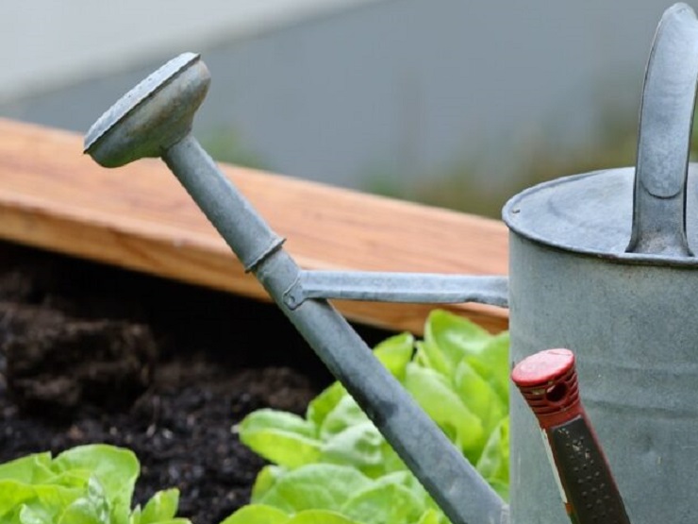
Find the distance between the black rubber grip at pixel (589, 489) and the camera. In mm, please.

Its depth is about 1157 millimeters.

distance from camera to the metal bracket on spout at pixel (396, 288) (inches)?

Around 52.3 inches.

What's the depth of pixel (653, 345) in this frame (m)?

The depth is 1.233 meters.

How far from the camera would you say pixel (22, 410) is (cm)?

Roughly 179.8 centimeters from the viewpoint.

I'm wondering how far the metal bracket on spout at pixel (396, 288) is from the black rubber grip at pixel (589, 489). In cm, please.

Just about 22.4 centimeters.

